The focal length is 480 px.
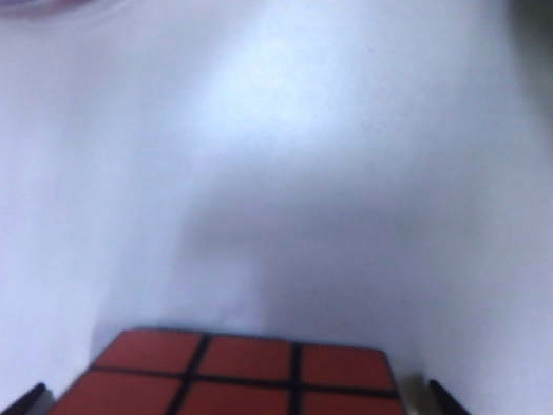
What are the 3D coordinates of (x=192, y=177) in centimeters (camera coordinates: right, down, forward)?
(-1.7, -0.6, 9.7)

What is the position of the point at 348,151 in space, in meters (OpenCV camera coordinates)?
(0.014, -0.011, 0.092)

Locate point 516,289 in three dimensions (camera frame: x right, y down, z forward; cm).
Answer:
(4.6, 1.6, 9.3)

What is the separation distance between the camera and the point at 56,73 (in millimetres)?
97

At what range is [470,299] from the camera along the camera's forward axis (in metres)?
0.094

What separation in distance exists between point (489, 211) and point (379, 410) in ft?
0.137

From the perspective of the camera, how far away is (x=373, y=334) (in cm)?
9.8

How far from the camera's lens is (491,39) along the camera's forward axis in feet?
0.280

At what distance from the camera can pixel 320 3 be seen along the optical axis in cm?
8.8

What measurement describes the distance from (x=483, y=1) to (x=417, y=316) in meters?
0.060

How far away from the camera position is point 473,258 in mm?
93

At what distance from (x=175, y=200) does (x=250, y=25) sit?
37mm

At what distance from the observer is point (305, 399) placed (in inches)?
3.13

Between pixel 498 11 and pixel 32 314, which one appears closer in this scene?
pixel 498 11

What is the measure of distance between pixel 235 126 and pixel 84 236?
0.040m

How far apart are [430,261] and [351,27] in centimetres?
4.7

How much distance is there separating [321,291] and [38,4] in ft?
0.259

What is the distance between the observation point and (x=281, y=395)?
3.18 inches

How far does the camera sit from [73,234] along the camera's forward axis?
0.103 meters
